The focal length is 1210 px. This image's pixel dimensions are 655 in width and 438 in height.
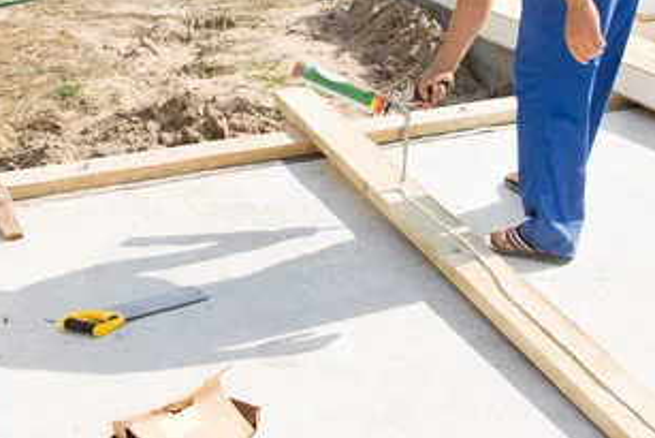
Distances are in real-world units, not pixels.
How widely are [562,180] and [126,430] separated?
163cm

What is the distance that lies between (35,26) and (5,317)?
194 inches

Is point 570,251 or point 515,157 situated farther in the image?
point 515,157

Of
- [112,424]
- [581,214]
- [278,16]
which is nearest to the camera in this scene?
[112,424]

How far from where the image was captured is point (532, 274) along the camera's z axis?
153 inches

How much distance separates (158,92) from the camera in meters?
6.73

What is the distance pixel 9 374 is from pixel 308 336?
84 centimetres

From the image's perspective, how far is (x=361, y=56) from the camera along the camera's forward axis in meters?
7.30

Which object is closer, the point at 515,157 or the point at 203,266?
the point at 203,266

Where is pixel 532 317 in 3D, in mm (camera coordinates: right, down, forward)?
(590, 283, 3467)

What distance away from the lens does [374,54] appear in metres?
7.23

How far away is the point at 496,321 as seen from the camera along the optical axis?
11.6ft

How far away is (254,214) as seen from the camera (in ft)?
14.4

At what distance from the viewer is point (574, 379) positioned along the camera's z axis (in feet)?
10.4

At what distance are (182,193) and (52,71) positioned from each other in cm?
306

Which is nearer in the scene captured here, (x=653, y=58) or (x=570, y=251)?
(x=570, y=251)

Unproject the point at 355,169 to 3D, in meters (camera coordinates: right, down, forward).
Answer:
(0.10, -0.18, 4.47)

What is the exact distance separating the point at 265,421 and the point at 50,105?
394cm

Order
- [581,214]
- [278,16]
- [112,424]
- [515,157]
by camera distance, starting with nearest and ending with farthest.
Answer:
[112,424]
[581,214]
[515,157]
[278,16]

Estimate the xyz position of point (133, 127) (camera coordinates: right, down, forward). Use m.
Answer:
(-0.98, -0.46, 6.16)

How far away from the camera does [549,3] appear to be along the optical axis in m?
3.62

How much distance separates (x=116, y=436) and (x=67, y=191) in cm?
182

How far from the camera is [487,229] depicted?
424 cm
